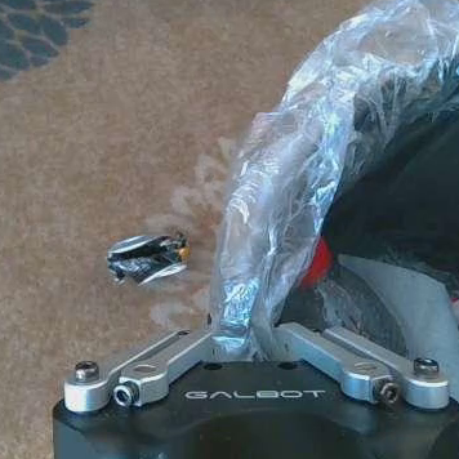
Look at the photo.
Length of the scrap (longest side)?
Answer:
about 7.6 centimeters
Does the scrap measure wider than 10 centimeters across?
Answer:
no
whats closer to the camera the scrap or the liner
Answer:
the liner
